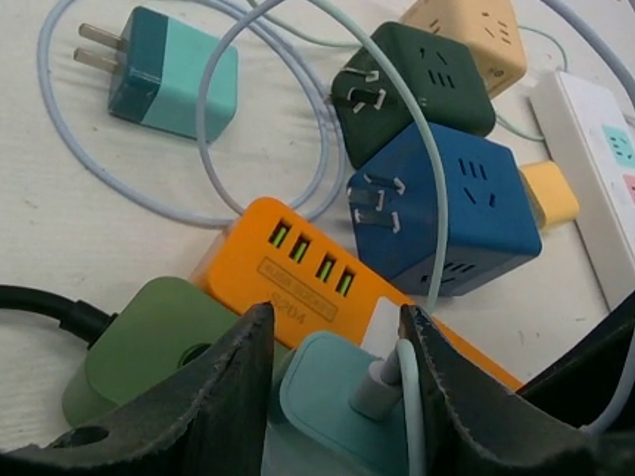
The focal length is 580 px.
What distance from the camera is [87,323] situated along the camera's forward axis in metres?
0.180

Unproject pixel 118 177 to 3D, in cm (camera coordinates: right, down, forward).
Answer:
(-7.4, -2.3, 22.2)

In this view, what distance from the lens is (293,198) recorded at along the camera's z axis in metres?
0.263

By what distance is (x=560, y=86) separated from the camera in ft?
1.305

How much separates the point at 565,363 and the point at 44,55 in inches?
8.40

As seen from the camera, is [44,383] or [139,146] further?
[139,146]

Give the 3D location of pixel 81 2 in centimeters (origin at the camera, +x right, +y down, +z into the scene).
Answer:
(-9.9, -9.9, 24.7)

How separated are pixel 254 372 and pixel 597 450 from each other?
0.087m

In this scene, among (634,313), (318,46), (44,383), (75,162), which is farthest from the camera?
(318,46)

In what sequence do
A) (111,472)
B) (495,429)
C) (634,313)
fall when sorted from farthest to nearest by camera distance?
(634,313) > (495,429) > (111,472)

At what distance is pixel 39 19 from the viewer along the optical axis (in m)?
0.233

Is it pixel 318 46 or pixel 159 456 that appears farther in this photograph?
pixel 318 46

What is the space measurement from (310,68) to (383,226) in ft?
0.350

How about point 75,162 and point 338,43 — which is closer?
point 75,162

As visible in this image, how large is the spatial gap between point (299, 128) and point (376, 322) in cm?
11.3

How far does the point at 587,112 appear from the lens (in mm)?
399

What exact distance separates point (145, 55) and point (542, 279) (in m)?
0.251

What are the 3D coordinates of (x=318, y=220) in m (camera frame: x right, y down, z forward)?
(0.001, -0.008, 0.265)

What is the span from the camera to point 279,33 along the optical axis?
0.306 m

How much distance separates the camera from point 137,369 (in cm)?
16.5

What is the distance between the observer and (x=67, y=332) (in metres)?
0.189

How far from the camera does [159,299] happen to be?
0.177 m

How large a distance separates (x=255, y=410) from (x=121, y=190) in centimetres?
12.9
